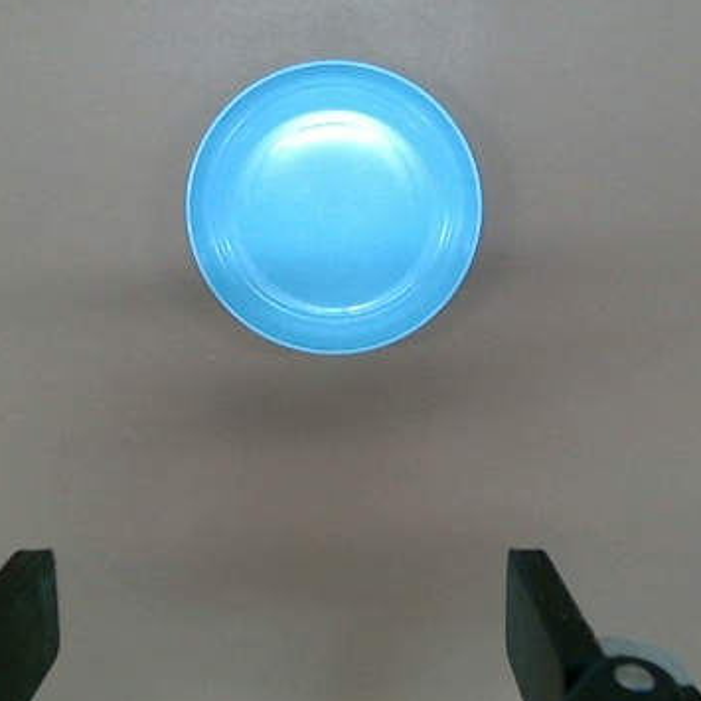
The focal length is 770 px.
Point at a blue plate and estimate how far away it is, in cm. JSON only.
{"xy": [332, 198], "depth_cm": 53.2}
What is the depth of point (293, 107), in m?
0.518
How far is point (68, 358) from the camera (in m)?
0.562
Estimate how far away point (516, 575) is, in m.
0.139
